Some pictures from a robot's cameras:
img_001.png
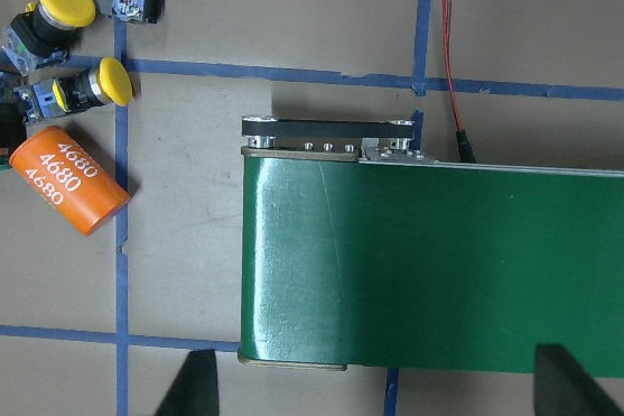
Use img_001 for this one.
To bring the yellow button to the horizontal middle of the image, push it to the right.
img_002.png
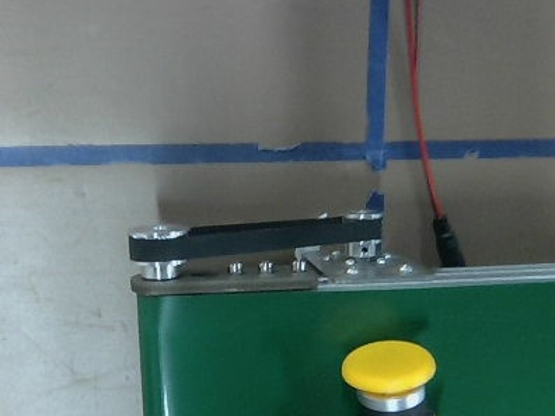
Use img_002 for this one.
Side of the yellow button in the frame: right.
